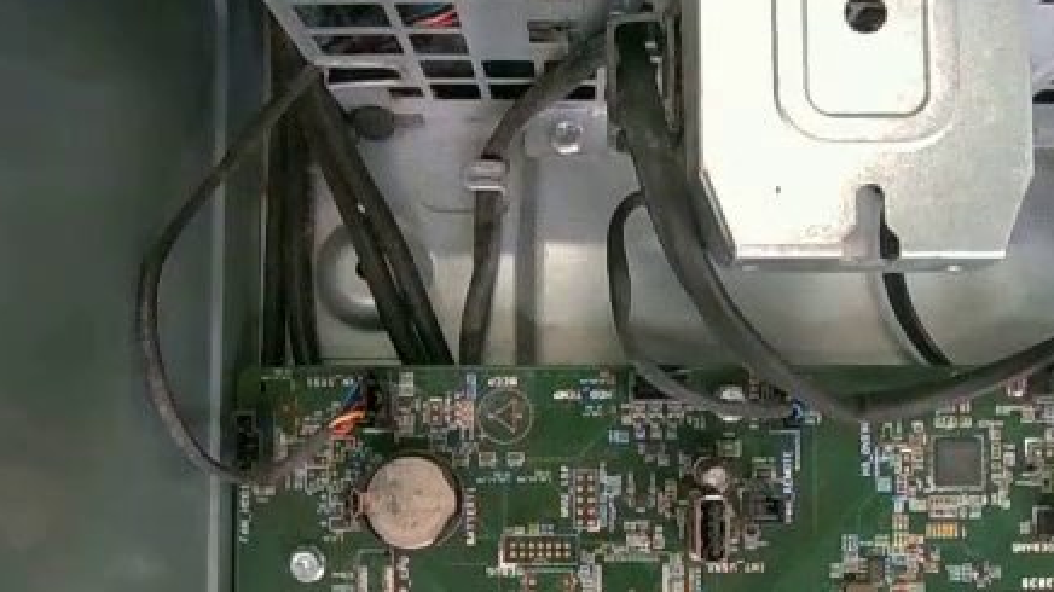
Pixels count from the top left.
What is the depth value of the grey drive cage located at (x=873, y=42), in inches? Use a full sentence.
Looking through the camera, the grey drive cage located at (x=873, y=42) is about 5.4 in away.
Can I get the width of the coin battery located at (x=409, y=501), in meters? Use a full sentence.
The coin battery located at (x=409, y=501) is roughly 0.021 m across.
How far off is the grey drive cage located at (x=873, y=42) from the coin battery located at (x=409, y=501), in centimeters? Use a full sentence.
Taking depth into account, the coin battery located at (x=409, y=501) and the grey drive cage located at (x=873, y=42) are 13.1 cm apart.
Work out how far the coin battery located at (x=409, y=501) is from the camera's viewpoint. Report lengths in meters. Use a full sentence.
The camera is separated from the coin battery located at (x=409, y=501) by 0.208 m.
